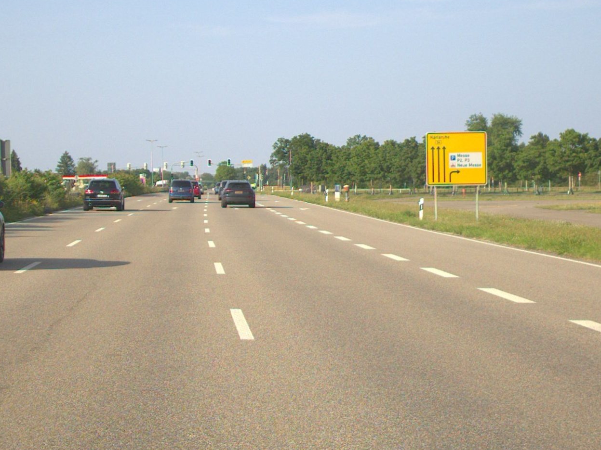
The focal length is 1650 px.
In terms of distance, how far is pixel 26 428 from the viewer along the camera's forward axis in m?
10.3

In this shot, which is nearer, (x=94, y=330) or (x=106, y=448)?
(x=106, y=448)

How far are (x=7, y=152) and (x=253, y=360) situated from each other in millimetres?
60164

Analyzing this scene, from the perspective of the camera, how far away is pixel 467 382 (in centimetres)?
1302

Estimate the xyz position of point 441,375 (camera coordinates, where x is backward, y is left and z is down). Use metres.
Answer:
(-13.43, -1.15, 1.22)

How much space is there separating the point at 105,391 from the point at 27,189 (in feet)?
199

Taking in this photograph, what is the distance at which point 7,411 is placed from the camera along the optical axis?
36.6 feet

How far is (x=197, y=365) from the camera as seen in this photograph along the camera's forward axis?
552 inches

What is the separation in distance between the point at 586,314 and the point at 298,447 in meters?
10.9

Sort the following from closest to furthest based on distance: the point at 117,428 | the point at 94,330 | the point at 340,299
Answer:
1. the point at 117,428
2. the point at 94,330
3. the point at 340,299

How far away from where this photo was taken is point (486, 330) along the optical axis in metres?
17.7

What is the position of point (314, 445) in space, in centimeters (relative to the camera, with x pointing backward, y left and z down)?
(-975, -9, 129)

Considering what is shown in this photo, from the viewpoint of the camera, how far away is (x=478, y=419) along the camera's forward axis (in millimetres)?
10919

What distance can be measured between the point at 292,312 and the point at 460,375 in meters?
6.53

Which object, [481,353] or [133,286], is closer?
[481,353]

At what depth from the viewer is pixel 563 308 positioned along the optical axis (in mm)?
20780

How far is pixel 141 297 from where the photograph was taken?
2193cm

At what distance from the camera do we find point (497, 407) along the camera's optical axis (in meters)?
11.6

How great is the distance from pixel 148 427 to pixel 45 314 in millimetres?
8924

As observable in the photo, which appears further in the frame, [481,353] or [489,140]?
[489,140]

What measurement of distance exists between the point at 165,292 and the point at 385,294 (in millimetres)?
3072

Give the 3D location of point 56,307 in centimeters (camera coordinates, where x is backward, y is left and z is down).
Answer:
(-1996, 295, 100)

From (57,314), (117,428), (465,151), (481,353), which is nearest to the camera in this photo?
(117,428)
